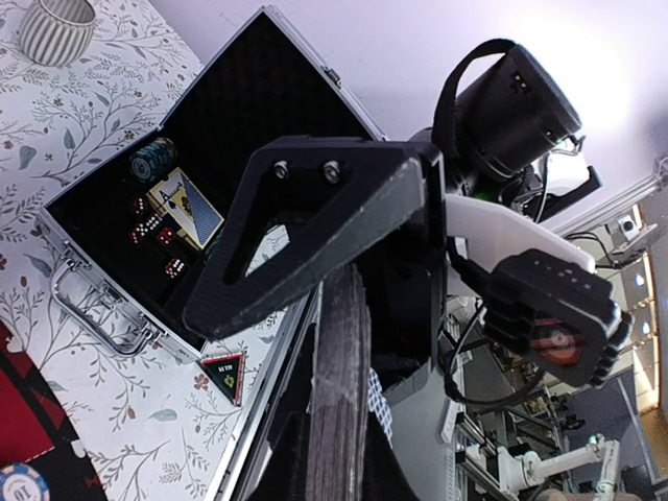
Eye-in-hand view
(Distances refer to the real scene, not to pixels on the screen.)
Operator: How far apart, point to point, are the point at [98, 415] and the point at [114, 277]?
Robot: 12.1 cm.
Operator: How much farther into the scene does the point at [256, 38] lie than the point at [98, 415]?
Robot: 8.6 cm.
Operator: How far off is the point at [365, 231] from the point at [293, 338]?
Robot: 40.2 cm.
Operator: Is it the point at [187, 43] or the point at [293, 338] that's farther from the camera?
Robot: The point at [187, 43].
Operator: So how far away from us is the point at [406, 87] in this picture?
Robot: 62.5 cm.
